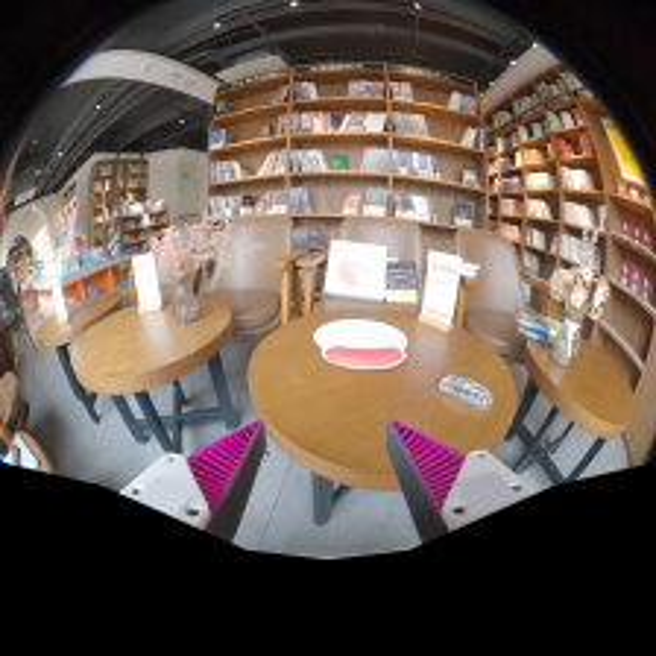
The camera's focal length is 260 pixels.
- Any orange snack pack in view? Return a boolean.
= false
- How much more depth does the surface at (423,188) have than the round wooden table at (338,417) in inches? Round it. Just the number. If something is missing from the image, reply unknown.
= 65
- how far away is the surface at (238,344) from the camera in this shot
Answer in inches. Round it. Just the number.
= 66
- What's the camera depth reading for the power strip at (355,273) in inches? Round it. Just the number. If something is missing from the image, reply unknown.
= unknown
